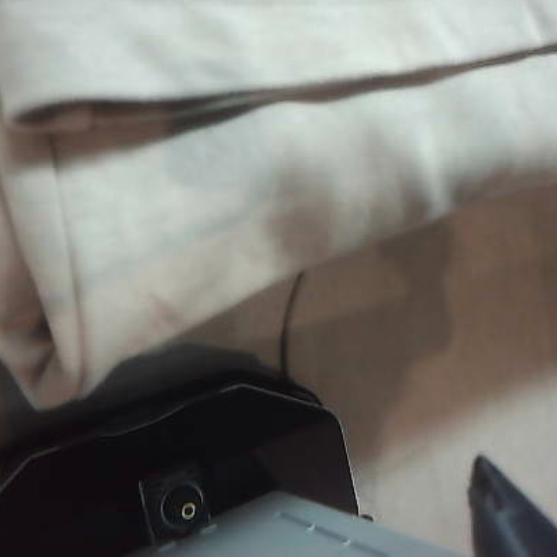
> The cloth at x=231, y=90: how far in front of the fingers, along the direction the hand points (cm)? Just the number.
6.8
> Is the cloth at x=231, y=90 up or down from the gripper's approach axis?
up
